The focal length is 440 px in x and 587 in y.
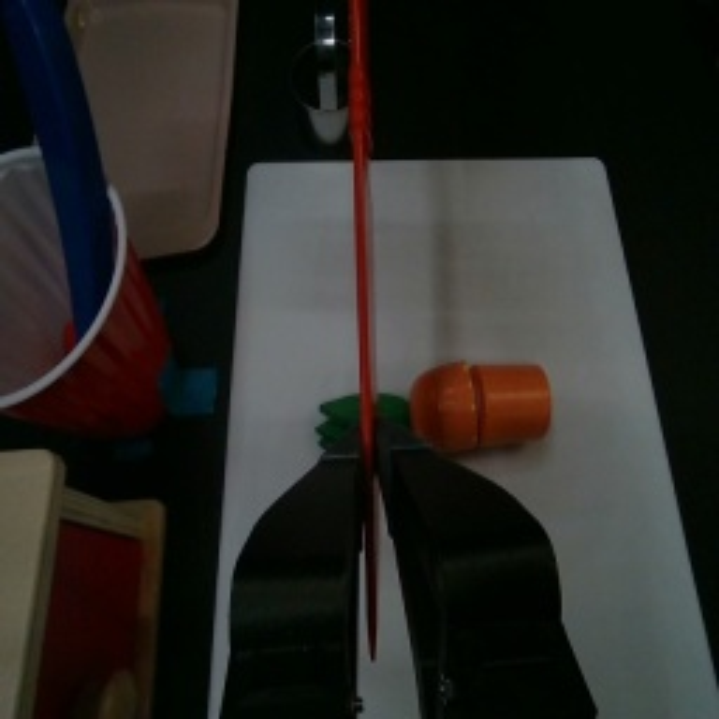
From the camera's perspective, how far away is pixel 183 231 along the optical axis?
0.335m

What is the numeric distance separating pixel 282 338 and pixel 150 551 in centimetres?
12.7

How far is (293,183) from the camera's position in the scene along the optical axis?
341 millimetres

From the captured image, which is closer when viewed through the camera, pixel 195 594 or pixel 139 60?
pixel 195 594

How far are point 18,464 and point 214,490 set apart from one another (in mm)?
112

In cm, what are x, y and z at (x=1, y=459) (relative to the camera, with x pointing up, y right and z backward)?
(-3.0, -14.8, -18.0)

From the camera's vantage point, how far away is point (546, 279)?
0.311 meters

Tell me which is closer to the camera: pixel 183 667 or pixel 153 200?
pixel 183 667

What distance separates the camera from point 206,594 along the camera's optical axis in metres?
0.257

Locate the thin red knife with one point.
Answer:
[360, 282]

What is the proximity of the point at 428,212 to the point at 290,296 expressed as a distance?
11.3 cm

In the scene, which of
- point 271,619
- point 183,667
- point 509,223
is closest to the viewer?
point 271,619

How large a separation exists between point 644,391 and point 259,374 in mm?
254

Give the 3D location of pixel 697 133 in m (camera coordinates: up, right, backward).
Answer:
(0.140, 0.273, -0.354)

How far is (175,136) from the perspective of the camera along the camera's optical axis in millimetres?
363

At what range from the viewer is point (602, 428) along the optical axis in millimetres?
278

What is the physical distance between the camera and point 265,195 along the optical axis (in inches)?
13.35

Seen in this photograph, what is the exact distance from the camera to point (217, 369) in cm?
30.3
